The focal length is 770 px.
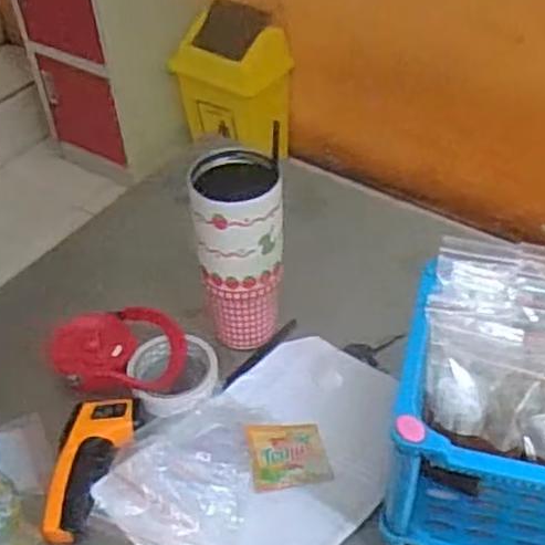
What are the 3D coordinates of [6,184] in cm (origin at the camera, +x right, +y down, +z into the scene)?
(-87.3, -28.9, 251.9)

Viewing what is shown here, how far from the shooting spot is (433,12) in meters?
2.259

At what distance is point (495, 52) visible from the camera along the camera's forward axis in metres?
2.232

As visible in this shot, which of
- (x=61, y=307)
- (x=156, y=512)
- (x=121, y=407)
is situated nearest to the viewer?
(x=156, y=512)

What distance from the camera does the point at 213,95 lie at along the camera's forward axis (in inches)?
94.13

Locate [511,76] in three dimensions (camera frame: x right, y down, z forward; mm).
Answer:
(678, -554, 2232)

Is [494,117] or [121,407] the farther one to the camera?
[494,117]

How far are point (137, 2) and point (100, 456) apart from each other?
1.757m

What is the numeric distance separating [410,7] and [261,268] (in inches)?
68.29

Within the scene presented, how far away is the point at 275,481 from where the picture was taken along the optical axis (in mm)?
722

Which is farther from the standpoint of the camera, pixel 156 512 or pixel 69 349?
pixel 69 349

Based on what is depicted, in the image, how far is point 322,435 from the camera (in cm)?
77.5

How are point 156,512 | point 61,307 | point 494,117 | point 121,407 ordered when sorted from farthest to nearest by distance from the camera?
point 494,117, point 61,307, point 121,407, point 156,512

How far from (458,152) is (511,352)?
1884 millimetres

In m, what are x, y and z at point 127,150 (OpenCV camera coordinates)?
(-0.462, -0.386, 2.464)

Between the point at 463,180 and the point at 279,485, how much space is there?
6.157ft

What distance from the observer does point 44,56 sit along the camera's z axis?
2307 millimetres

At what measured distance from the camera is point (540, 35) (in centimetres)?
213.6

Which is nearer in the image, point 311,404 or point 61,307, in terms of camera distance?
point 311,404

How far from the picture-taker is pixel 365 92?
2.445m

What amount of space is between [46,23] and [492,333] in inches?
76.93

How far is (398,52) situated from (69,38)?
3.181ft

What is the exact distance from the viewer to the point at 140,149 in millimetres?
2485
